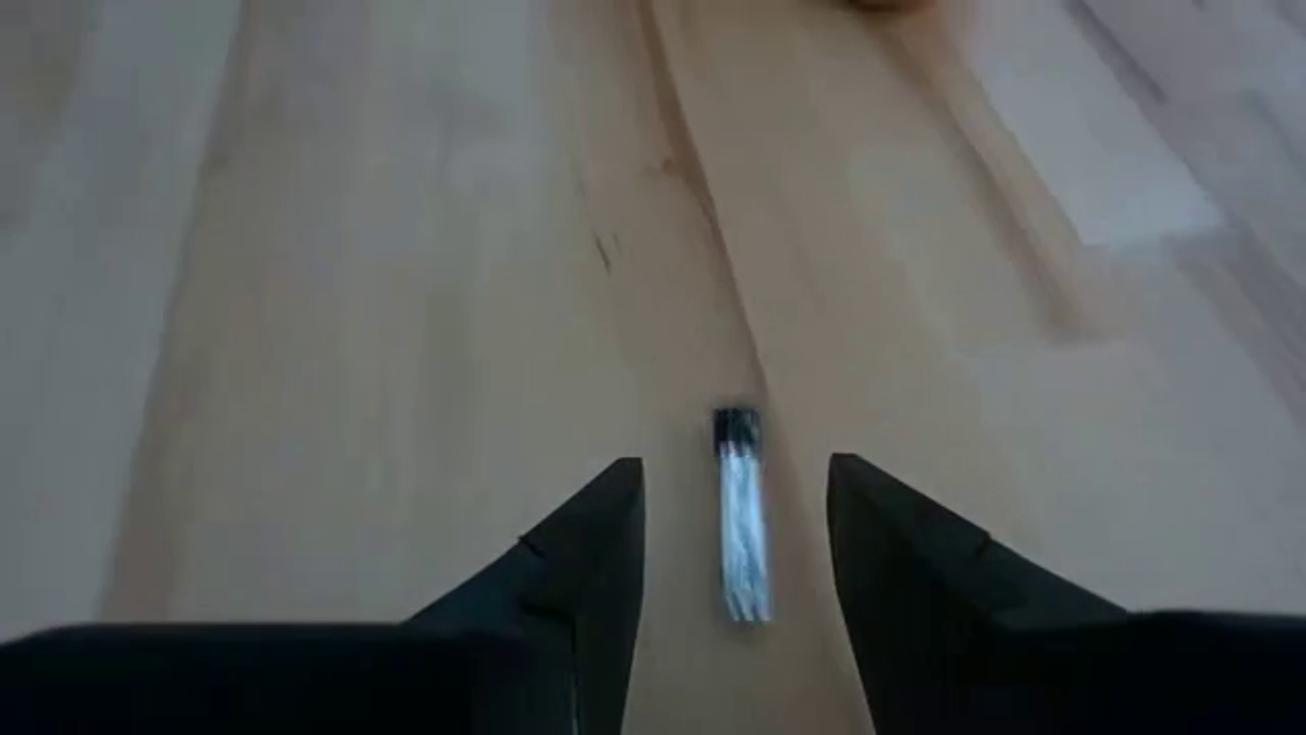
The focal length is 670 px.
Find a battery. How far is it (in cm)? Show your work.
Pixel: (741, 535)
Opposite edges: (736, 406), (748, 622)
Size in pixels = sqrt((748 - 736)**2 + (622 - 406)**2) = 216 px
Physical size ~ 4.2 cm
Distance from the camera = focal length * physical size / size in pixels = 670 * 4.2 / 216 = 13.0 cm
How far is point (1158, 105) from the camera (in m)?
0.194
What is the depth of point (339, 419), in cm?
14.5
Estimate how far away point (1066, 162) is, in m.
0.183
